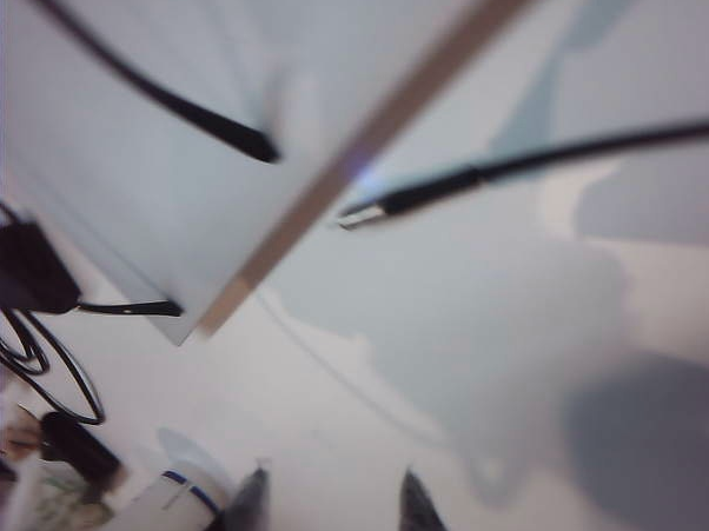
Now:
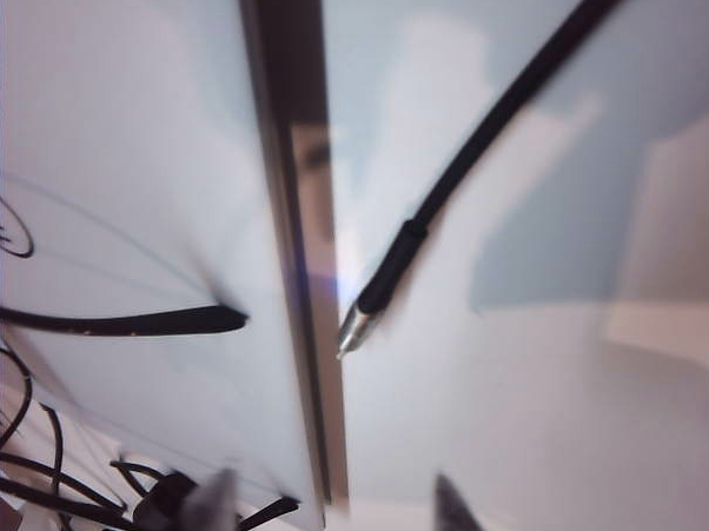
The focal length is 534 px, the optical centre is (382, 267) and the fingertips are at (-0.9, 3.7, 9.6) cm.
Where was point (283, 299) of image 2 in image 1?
[319, 165]
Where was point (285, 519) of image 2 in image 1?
[153, 320]
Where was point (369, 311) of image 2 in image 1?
[388, 211]
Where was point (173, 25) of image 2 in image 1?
out of view
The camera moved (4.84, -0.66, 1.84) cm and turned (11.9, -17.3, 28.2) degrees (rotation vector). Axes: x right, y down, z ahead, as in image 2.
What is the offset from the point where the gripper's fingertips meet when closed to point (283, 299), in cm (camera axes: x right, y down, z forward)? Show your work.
In image 1: (319, 165)
Lens distortion: small
Without the rotation = (319, 165) rotated by (-11.9, 17.3, -28.2) degrees = (462, 276)
Parallax in x = 462 - 283 = 179 px
Pixels from centre = 462 - 382 = 80 px
Depth = (focal length * move right - pixels from centre * move ahead) / parallax = (534 * 4.84 - 80 * 1.84) / 179 = (2584.56 - 147.2) / 179 = 2437.36 / 179 = 13.6 cm
Right of the camera = (x - centre x) * depth / focal length = (283 - 382) * 13.6 / 534 = -2.5 cm
Down from the camera = (y - centre y) * depth / focal length = (299 - 267) * 13.6 / 534 = 0.8 cm
From the fingertips = (right, down, depth) - fingertips = (-2.5, 0.8, 13.6) - (-0.9, 3.7, 9.6) = (-1.6, -2.9, 4.0) cm
Would the fingertips close on that exact spot? no
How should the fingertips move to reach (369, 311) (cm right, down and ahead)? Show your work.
In image 1: (388, 211)
Lens distortion: small
Without the rotation = (388, 211) rotated by (-11.9, 17.3, -28.2) degrees = (547, 282)
Parallax in x = 547 - 369 = 178 px
Pixels from centre = 547 - 382 = 165 px
Depth = (focal length * move right - pixels from centre * move ahead) / parallax = (534 * 4.84 - 165 * 1.84) / 178 = (2584.56 - 303.6) / 178 = 2280.96 / 178 = 12.8 cm
Right of the camera = (x - centre x) * depth / focal length = (369 - 382) * 12.8 / 534 = -0.3 cm
Down from the camera = (y - centre y) * depth / focal length = (311 - 267) * 12.8 / 534 = 1.1 cm
From the fingertips = (right, down, depth) - fingertips = (-0.3, 1.1, 12.8) - (-0.9, 3.7, 9.6) = (0.6, -2.6, 3.2) cm
Would the fingertips close on that exact spot? no
